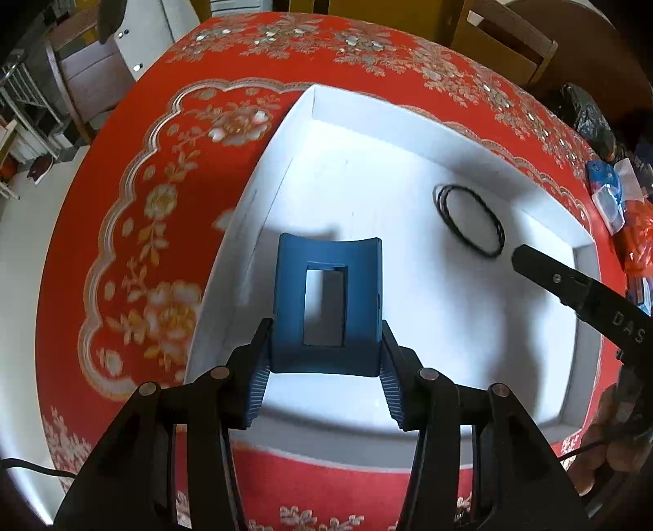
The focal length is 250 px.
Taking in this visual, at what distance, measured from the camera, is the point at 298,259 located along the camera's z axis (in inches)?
4.49

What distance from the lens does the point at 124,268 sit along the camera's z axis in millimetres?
127

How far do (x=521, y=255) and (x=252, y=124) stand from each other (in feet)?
0.689

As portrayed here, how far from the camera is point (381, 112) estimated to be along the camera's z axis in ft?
0.482

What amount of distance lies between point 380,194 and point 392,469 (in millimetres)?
160

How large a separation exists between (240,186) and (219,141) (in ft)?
0.156

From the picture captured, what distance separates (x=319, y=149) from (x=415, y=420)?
16.4 cm

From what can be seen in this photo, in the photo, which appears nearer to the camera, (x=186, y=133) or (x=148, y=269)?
(x=148, y=269)

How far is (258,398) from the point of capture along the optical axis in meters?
0.079

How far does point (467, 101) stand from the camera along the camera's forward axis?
21.7 cm

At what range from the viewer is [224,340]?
0.401 feet

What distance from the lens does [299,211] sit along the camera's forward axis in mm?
147

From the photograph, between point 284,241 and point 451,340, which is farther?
point 451,340

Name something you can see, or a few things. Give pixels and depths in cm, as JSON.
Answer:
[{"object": "blue clip", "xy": [328, 305], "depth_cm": 13.5}, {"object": "white tray", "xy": [408, 130], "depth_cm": 15.4}]

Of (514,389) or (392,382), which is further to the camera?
(514,389)

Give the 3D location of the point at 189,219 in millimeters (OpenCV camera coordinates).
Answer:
(-84, -30, 141)

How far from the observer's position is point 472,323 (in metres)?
0.143

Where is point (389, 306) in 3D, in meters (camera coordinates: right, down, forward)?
(0.038, 0.022, 0.139)
